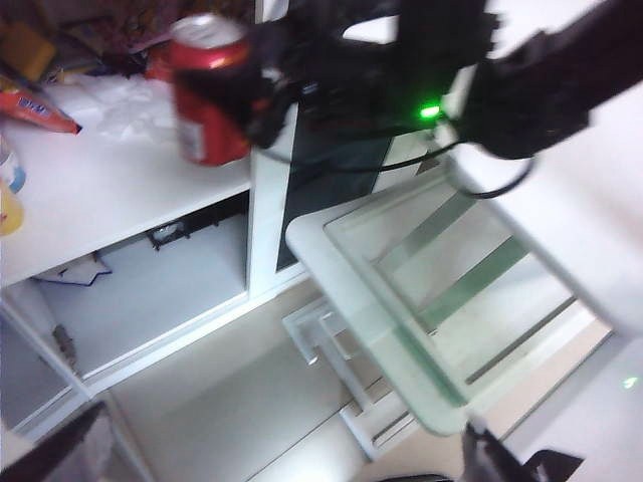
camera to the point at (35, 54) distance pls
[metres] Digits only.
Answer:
0.747
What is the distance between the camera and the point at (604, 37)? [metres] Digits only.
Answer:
0.258
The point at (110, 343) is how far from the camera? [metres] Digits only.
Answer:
0.992
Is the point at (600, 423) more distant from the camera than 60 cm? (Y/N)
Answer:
N
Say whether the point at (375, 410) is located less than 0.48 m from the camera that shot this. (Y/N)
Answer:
N
